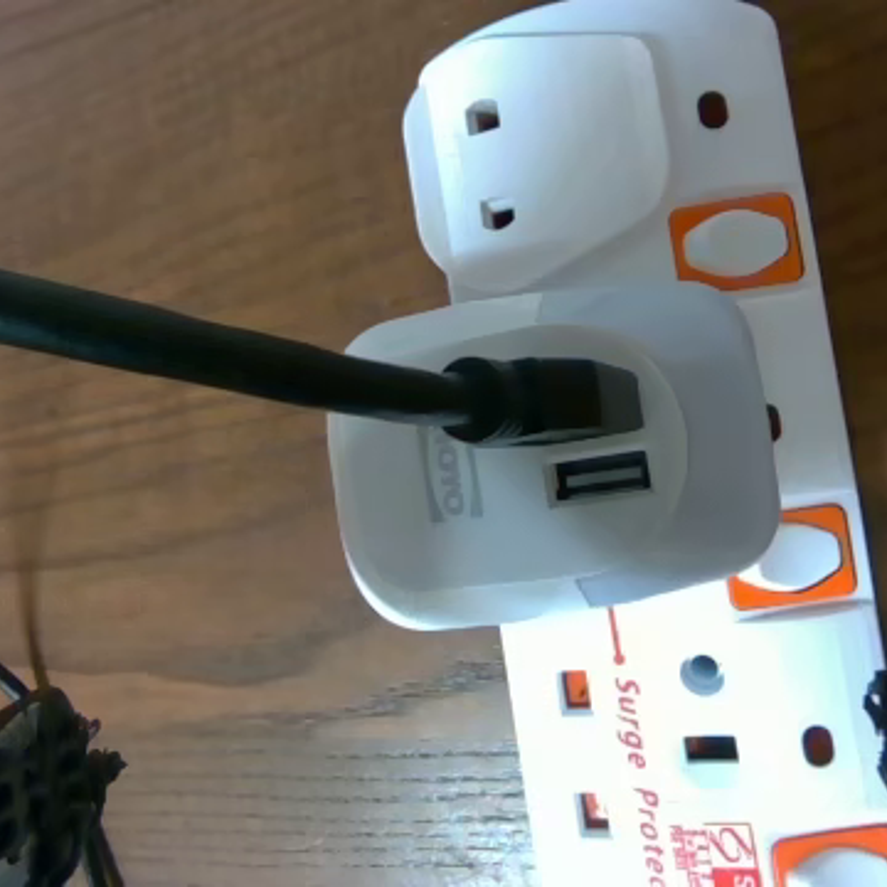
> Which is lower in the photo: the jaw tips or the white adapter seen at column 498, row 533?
The jaw tips are lower in the photo.
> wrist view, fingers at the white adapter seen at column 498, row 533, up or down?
Shift up.
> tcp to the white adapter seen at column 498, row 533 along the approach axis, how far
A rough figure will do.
Approximately 1 inch.
